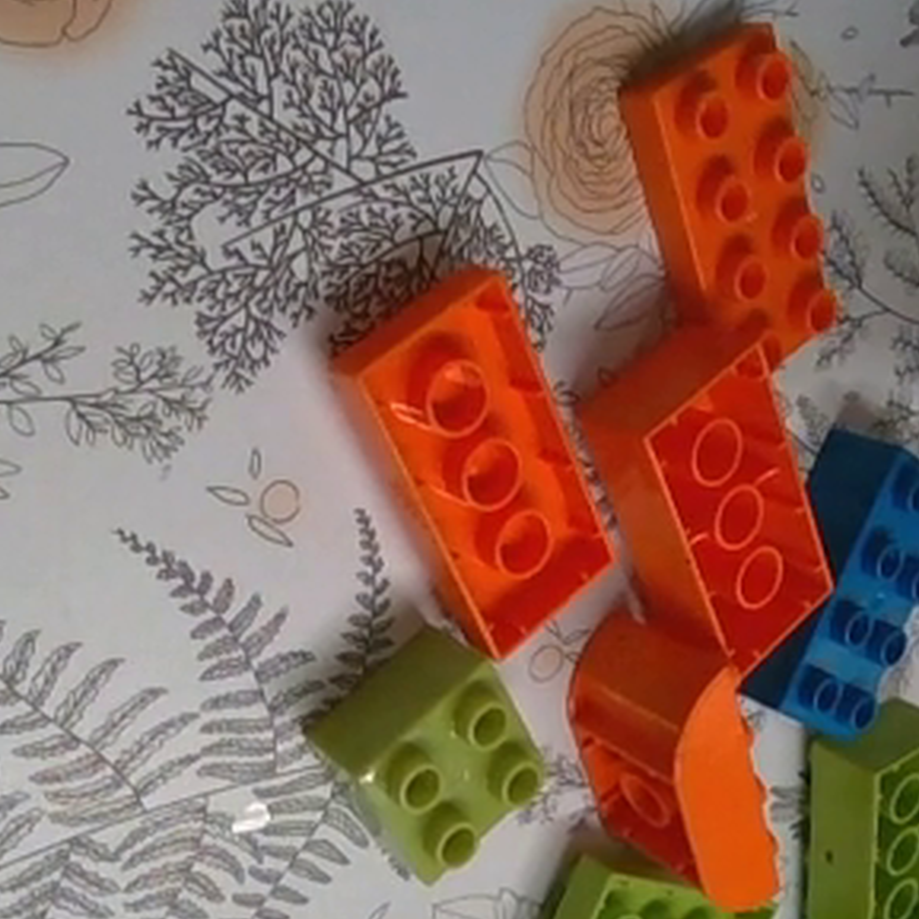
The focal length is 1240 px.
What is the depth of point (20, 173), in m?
0.169
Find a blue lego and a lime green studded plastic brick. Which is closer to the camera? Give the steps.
Blue lego: pixel (888, 513), depth ≈ 27.1 cm
Lime green studded plastic brick: pixel (430, 739), depth ≈ 21.3 cm
Comparison: 21.3 < 27.1
Answer: lime green studded plastic brick
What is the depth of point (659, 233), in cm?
23.5
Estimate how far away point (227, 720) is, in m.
0.212
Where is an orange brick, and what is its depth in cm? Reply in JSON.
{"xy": [443, 386], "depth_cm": 20.9}
